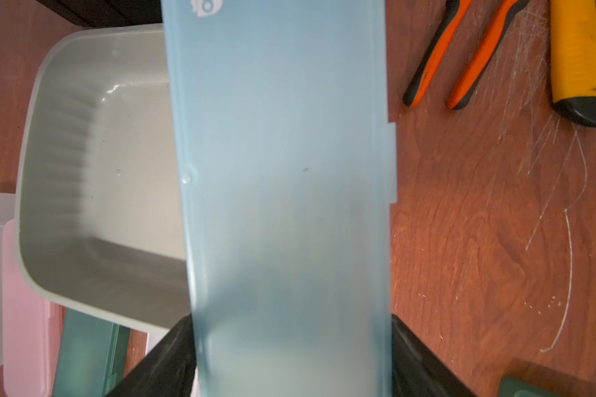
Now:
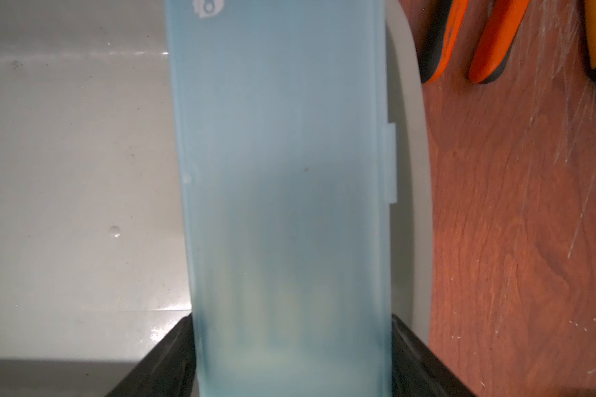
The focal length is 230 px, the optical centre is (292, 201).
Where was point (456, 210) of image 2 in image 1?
[430, 199]
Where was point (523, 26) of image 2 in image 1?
[496, 70]
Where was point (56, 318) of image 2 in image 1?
[167, 227]
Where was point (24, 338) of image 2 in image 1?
[149, 236]
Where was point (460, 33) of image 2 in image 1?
[444, 73]
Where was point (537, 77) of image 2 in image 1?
[506, 107]
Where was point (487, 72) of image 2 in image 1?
[458, 98]
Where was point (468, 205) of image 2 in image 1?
[440, 197]
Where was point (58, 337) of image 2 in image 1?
[166, 239]
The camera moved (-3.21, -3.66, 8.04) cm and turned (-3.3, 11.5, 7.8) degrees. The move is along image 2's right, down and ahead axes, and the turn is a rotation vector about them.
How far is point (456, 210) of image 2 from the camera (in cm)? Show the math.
Same point in image 1: (430, 199)
Lens distortion: small
With the camera's turn undone = (430, 199) rotated by (3.3, -11.5, -7.8) degrees = (372, 172)
Shift in x = 372 - 456 = -84 px
Pixels from centre = 372 - 292 = 80 px
Depth = (focal length × move right - pixels from centre × move ahead) / shift = (230 × (-3.21) - 80 × 8.04) / (-84) = (-738.3 - 643.2) / (-84) = -1381.5 / (-84) = 16.4 cm
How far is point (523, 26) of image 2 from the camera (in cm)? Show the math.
Same point in image 1: (496, 70)
Lens distortion: small, but non-square pixels can throw off triangulation
Depth ≈ 15.8 cm
